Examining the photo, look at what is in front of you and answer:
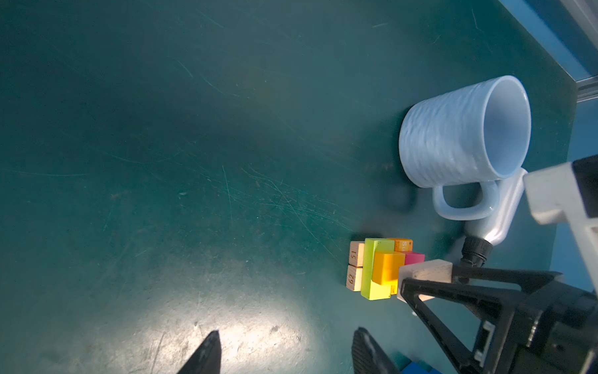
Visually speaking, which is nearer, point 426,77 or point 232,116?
point 232,116

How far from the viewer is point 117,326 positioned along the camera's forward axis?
0.501ft

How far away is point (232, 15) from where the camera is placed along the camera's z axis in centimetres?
20.1

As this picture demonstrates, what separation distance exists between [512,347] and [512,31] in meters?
0.47

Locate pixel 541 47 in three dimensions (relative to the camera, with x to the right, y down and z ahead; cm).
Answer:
(41.5, -22.1, 44.0)

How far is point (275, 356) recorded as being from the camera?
0.21 metres

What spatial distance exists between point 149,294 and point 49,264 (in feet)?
0.21

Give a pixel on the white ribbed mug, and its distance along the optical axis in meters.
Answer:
(455,136), 0.231 meters

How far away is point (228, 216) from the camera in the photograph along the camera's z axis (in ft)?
0.63

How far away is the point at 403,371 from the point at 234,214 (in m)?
0.31

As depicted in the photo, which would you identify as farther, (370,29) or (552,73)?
(552,73)

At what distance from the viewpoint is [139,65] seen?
0.552 feet

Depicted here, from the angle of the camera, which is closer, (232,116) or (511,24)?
(232,116)

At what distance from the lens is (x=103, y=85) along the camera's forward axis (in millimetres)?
158

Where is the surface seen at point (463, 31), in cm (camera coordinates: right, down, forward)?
(22.4, -19.5, 34.4)

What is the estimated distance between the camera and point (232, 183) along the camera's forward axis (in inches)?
7.70

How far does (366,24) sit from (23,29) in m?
0.28

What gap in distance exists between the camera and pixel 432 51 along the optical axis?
1.037ft
